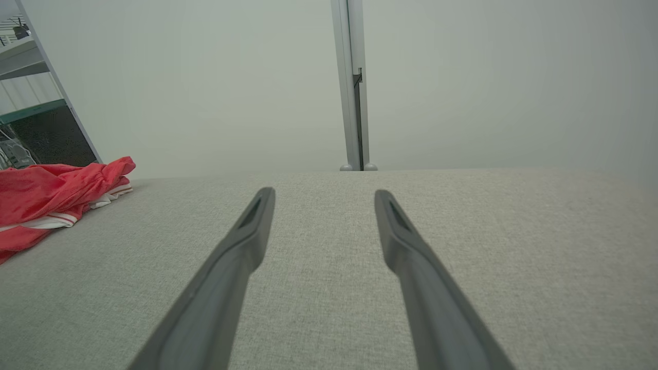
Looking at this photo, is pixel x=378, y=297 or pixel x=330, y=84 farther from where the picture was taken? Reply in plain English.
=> Pixel x=330, y=84 is the more distant one.
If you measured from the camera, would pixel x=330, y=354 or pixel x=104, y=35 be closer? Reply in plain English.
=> Should be pixel x=330, y=354.
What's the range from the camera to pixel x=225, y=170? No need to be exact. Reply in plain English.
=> Around 84 centimetres.
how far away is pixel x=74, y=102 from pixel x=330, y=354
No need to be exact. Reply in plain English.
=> I get 119 centimetres.
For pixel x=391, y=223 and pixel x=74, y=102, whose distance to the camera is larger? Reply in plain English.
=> Pixel x=74, y=102, it's more distant.
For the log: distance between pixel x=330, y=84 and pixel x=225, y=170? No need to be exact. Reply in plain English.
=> They're about 46 centimetres apart.
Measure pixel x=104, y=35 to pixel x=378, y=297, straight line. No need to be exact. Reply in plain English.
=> The distance is about 100 centimetres.
